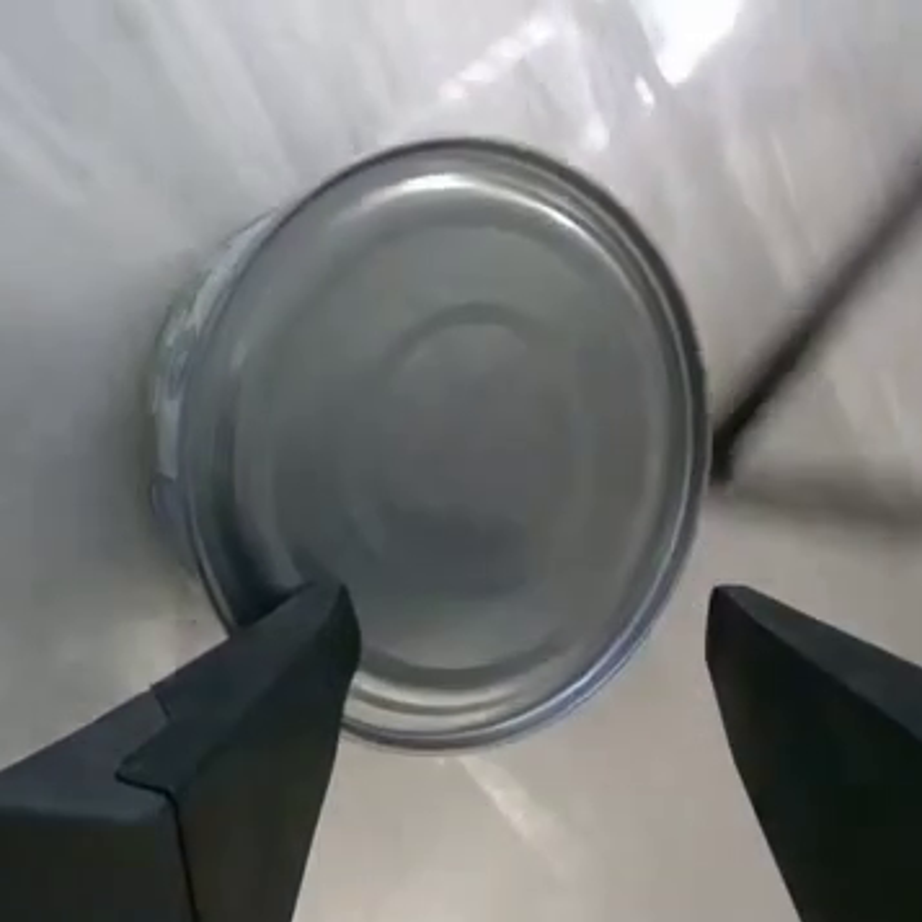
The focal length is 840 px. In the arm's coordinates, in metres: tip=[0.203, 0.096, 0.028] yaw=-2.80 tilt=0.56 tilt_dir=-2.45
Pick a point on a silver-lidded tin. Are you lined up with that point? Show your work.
Silver-lidded tin: pixel (445, 479)
Where the gripper would land: (500, 605)
Error right in the image: about -0.008 m
Error up in the image: about 0.018 m
Image right, in the arm's axes = (cos(yaw), sin(yaw)) = (cos(-2.80), sin(-2.80)) = (-0.942, -0.335)
Image up, in the arm's axes = (-sin(yaw), cos(yaw)) = (0.335, -0.942)
Move = error right * image right + error up * image up = -0.008 * (-0.942, -0.335) + 0.018 * (0.335, -0.942) = (0.014, -0.014) m
Target = tip + move = (0.203, 0.096) + (0.014, -0.014) = (0.217, 0.082) m
Distance to move = sqrt(0.014^2 + (-0.014)^2) = 0.01980 m
Lined up (within 0.02 m)? 0.01980 < 0.02, so yes
